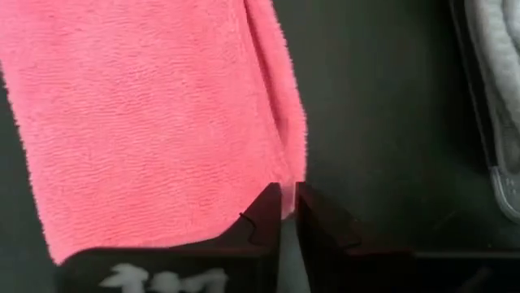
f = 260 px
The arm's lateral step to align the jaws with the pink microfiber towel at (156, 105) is 0.061 meters to the left.
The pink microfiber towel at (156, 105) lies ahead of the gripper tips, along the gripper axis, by 0.029 meters.
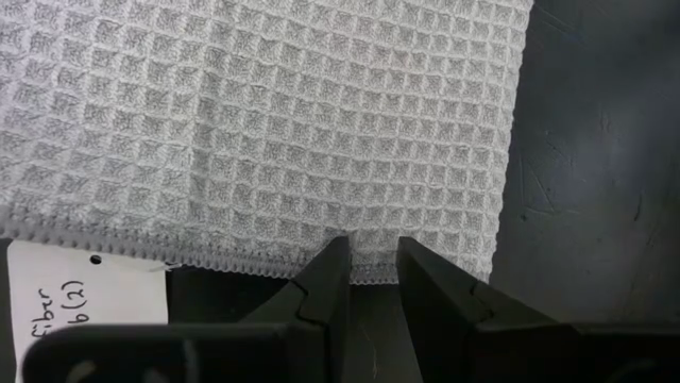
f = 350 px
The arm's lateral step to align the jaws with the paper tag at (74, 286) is 0.080 meters to the left.
